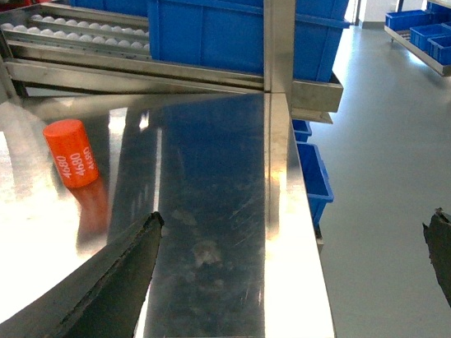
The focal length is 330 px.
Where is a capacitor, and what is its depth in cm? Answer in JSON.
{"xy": [71, 153], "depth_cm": 42.5}
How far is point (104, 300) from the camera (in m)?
0.075
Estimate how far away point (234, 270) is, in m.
0.335
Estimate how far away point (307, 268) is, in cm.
33.7
